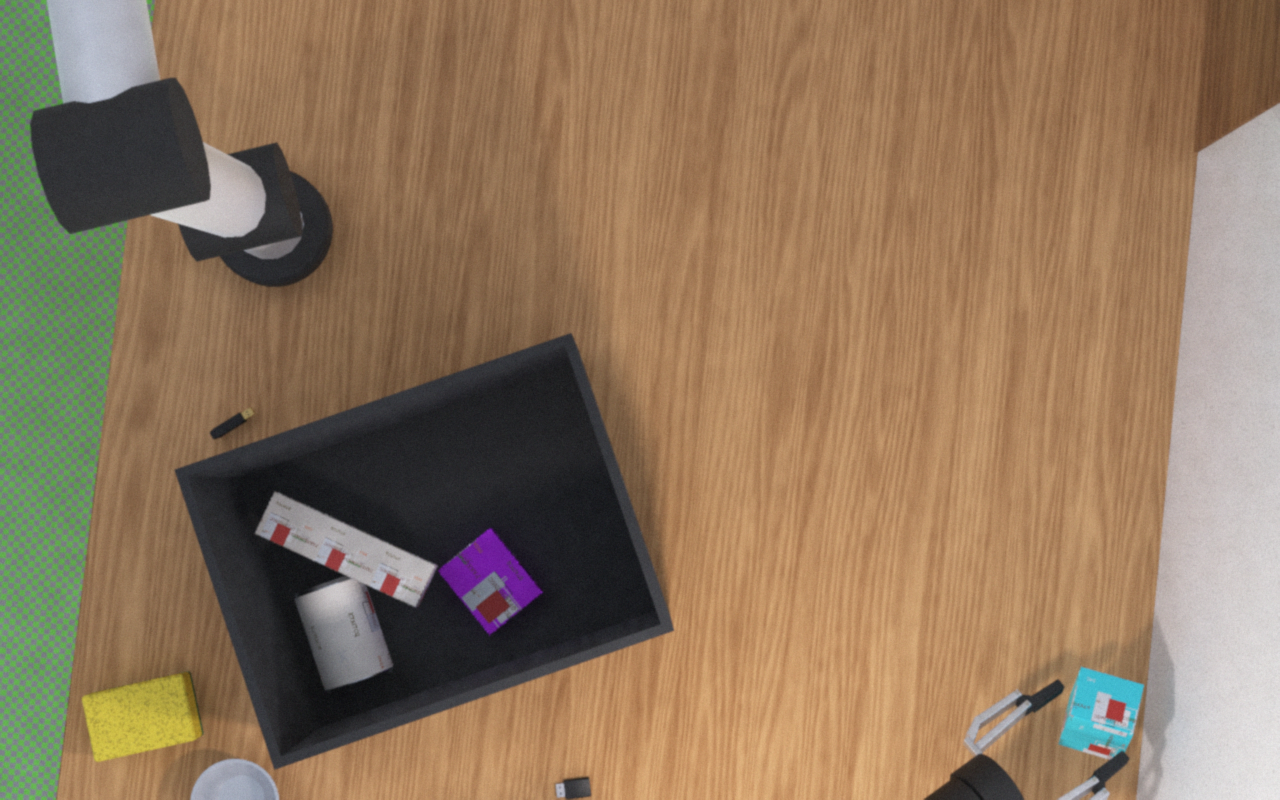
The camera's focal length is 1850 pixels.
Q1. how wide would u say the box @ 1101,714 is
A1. 7 cm

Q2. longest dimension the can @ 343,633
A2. 11 cm

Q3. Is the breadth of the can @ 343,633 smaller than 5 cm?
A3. no

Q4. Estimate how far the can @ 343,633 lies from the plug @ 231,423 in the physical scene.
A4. 26 cm

